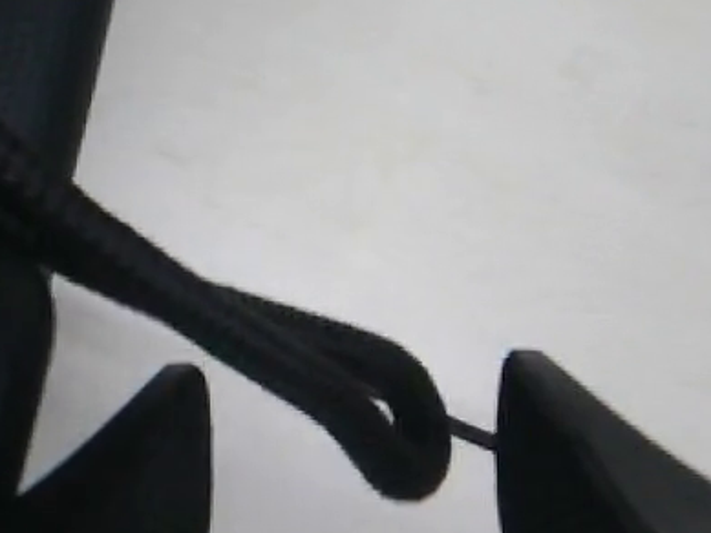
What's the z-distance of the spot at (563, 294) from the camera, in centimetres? About 37.3 cm.
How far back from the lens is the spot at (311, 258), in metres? About 0.326 m.
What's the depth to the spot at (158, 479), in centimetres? About 9.1 cm.
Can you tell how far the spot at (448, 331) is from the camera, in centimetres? About 35.0 cm.
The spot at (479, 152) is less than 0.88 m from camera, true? Yes.
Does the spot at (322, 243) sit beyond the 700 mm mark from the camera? No.
